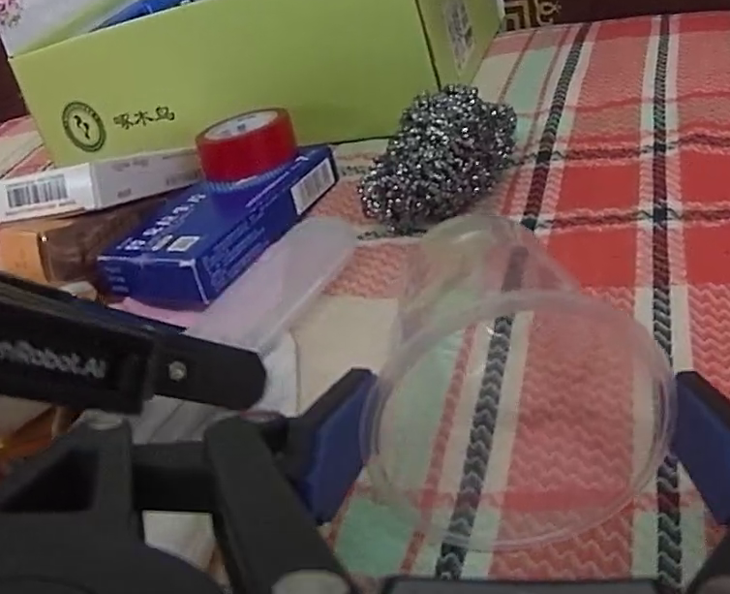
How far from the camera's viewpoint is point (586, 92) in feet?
1.097

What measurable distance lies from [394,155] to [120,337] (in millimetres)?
161

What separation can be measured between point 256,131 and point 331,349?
0.389ft

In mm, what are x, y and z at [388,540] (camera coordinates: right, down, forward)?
(4, 61, 175)

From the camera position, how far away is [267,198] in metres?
0.299

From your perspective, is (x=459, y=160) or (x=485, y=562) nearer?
(x=485, y=562)

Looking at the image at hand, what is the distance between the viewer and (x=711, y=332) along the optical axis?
0.197m

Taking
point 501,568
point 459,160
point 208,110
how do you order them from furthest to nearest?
point 208,110, point 459,160, point 501,568

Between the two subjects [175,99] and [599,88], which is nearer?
[599,88]

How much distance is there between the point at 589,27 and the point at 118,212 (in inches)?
11.68

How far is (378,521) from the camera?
0.595ft

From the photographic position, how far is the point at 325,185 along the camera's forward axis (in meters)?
0.330

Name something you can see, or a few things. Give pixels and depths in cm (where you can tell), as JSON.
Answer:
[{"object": "clear cup", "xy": [519, 347]}, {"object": "scourer", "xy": [437, 158], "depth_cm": 27.1}, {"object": "green box", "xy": [248, 56], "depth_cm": 34.8}]

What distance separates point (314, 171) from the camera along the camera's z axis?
321mm

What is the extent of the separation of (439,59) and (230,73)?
4.32 inches

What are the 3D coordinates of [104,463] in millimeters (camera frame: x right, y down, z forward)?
(-33, 21, 84)

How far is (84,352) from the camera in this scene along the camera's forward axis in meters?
0.143

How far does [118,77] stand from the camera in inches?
15.06
